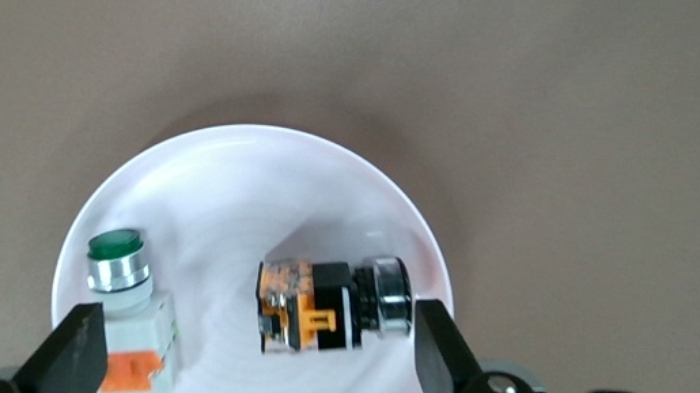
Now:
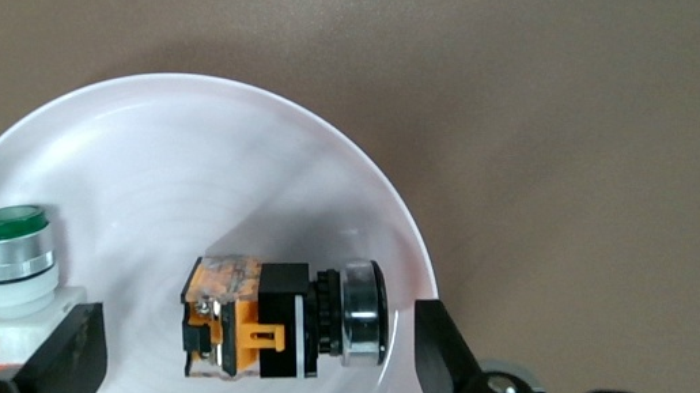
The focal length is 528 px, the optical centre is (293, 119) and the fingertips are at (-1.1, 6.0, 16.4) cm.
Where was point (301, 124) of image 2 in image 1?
[332, 154]
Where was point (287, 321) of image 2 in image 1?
[337, 307]
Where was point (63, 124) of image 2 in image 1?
[147, 168]
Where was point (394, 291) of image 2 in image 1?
[415, 279]
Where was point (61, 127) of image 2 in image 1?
[146, 170]
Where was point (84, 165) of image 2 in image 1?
[165, 196]
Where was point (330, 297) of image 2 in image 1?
[368, 287]
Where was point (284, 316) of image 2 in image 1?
[334, 303]
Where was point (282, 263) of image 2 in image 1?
[326, 263]
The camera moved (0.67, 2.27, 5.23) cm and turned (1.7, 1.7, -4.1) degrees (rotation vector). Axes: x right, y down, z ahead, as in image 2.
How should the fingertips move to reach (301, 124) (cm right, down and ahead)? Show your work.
Match in image 1: (332, 154)
Lens distortion: small
With the camera's turn undone = (332, 154) rotated by (-1.7, -1.7, 4.1) degrees = (313, 172)
Shift in y = 172 - 124 = 48 px
Pixels from centre = 172 - 119 = 53 px
Depth = (focal length · move down - pixels from centre · move ahead) / shift = (528 · 2.27 - 53 · 5.23) / 48 = (1198.56 - 277.19) / 48 = 921.37 / 48 = 19.2 cm
Right of the camera = (x - centre x) · depth / focal length = (301 - 293) · 19.2 / 528 = 0.3 cm
Down from the camera = (y - centre y) · depth / focal length = (124 - 119) · 19.2 / 528 = 0.2 cm
Offset = (right, down, depth) - fingertips = (0.3, 0.2, 19.2) - (-1.1, 6.0, 16.4) = (1.4, -5.8, 2.8) cm
Between the fingers? no
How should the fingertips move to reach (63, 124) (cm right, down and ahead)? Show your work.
Match in image 1: (147, 168)
Lens distortion: small
With the camera's turn undone = (147, 168) rotated by (-1.7, -1.7, 4.1) degrees = (126, 173)
Shift in x = 126 - 63 = 63 px
Pixels from centre = 126 - 293 = -167 px
Depth = (focal length · move right - pixels from centre · move ahead) / shift = (528 · 0.67 - (-167) · 5.23) / 63 = (353.76 - (-873.41)) / 63 = 1227.17 / 63 = 19.5 cm
Right of the camera = (x - centre x) · depth / focal length = (63 - 293) · 19.5 / 528 = -8.5 cm
Down from the camera = (y - centre y) · depth / focal length = (124 - 119) · 19.5 / 528 = 0.2 cm
Offset = (right, down, depth) - fingertips = (-8.5, 0.2, 19.5) - (-1.1, 6.0, 16.4) = (-7.4, -5.8, 3.1) cm
Between the fingers? no
